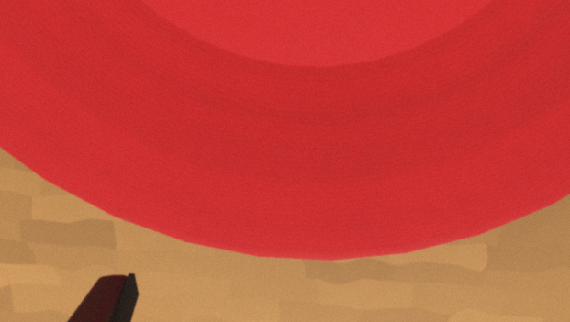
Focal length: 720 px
Operator: What's the distance to pixel [448, 294] from the camera position? (in centimeters)
Robot: 21.6 cm
Operator: In terms of distance from the camera, does pixel [544, 61] exceed pixel [51, 234]? True or false?
Robot: false
Operator: What depth would a depth sensor at the camera report for pixel [387, 65]? (in centimeters)
Robot: 18.2 cm
Operator: what depth is pixel [435, 78] at
(in centimeters)
Robot: 18.0 cm
